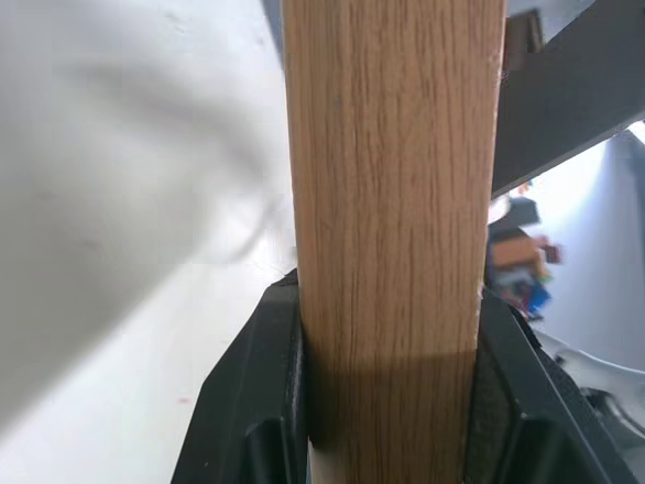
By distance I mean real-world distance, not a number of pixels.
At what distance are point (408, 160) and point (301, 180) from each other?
0.016m

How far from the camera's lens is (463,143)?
0.061 metres

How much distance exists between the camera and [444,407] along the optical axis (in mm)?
70

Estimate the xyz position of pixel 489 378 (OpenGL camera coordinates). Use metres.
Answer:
(0.025, -0.020, -0.063)

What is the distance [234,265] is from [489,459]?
23.6 cm

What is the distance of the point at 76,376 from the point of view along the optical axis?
15.4 centimetres

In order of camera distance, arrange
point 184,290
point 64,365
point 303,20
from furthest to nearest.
1. point 184,290
2. point 64,365
3. point 303,20

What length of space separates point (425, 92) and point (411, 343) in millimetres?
37

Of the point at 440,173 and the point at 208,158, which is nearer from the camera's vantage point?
the point at 440,173

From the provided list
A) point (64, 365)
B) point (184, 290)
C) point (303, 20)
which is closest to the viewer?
point (303, 20)

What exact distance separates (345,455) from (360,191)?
0.046 m

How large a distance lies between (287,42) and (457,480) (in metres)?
0.078

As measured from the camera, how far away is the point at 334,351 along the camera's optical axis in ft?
0.223

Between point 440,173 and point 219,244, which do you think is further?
point 219,244

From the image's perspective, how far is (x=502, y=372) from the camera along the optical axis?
6.0 cm

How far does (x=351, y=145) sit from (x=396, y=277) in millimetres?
20

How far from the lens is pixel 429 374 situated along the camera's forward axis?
6.8 cm

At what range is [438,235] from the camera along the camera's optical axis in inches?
2.49

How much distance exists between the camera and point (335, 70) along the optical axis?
0.060 metres

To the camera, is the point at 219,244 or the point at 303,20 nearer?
the point at 303,20

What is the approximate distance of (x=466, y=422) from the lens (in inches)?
2.78

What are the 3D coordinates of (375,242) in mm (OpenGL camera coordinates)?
(8, 0, -64)

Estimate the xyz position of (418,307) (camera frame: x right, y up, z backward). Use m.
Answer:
(0.014, -0.010, -0.065)
